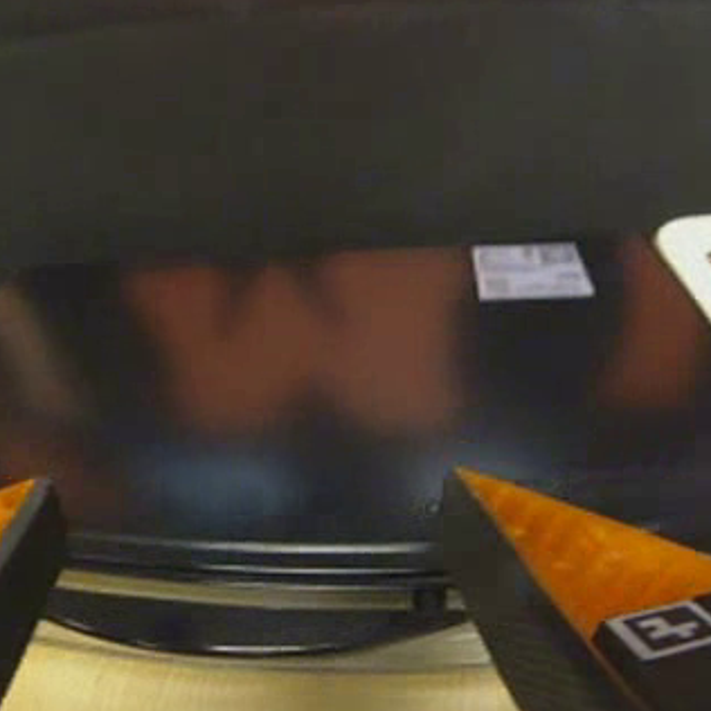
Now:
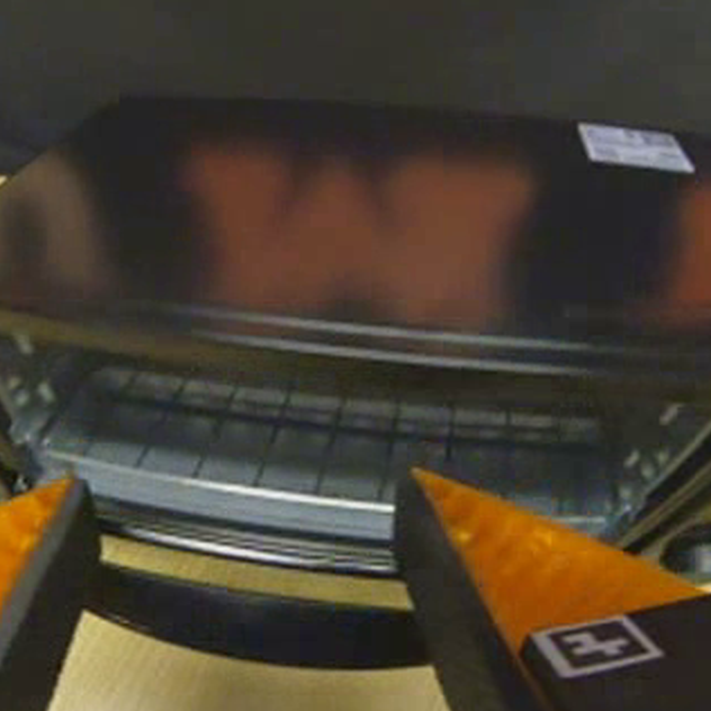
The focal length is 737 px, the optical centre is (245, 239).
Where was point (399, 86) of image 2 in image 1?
[311, 172]
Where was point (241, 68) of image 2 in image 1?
[153, 173]
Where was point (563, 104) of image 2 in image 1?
[490, 179]
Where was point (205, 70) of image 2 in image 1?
[118, 179]
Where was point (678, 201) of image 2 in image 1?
[578, 315]
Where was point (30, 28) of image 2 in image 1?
out of view
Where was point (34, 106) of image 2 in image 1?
out of view
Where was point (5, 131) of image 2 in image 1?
out of view
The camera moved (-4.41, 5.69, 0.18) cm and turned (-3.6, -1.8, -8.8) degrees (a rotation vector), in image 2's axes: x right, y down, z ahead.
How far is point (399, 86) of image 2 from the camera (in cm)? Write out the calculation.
Same point in image 1: (311, 172)
Lens distortion: too large to triangulate
Depth by eye ≈ 60.1 cm
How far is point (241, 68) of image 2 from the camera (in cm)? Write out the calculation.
Same point in image 1: (153, 173)
Lens distortion: too large to triangulate
Depth by eye ≈ 63.8 cm
